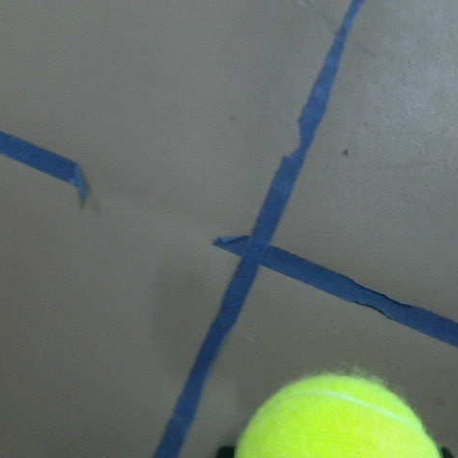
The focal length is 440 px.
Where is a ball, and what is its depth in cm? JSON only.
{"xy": [327, 415], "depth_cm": 15.4}
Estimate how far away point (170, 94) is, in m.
0.21
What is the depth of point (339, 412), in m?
0.15
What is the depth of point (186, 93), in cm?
20.9
